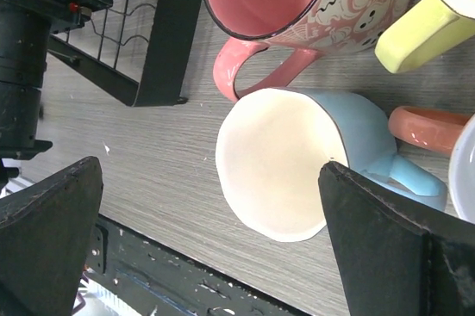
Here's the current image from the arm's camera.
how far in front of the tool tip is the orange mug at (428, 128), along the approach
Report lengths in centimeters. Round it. 3 centimetres.
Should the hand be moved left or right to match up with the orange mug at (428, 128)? Right.
